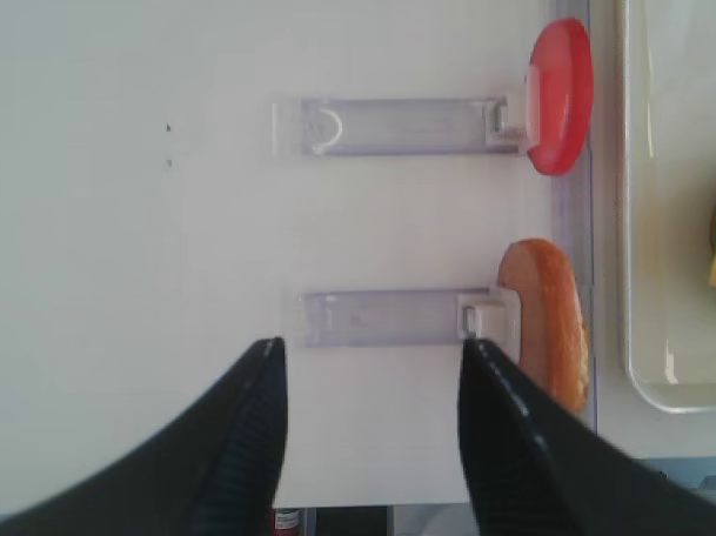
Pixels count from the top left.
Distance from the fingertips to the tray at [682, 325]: 29.9 centimetres.
